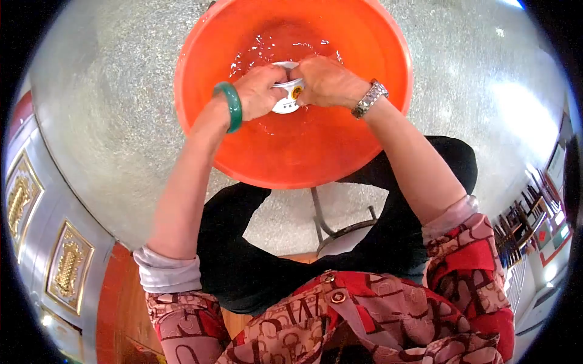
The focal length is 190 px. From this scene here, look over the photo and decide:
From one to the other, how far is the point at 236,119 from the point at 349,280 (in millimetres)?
202

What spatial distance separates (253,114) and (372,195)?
2.310 feet

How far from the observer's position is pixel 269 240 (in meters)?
0.946

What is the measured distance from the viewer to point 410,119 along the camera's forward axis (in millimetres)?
513

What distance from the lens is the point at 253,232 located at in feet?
2.904

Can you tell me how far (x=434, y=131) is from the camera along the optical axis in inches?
21.28

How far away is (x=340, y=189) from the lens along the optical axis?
28.19 inches

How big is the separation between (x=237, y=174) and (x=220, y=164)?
0.104 feet

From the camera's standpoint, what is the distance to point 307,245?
39.59 inches

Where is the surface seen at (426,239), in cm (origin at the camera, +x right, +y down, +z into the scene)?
(17.0, 7.4, 18.5)

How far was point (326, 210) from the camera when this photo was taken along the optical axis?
2.568ft

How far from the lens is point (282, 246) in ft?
3.266

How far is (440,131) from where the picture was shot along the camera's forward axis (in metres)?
0.541

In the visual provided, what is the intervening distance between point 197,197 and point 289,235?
30.75 inches

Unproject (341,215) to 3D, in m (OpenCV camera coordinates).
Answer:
(0.226, 0.155, 0.832)

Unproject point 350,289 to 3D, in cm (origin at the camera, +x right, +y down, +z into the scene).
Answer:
(5.1, 9.5, 14.0)
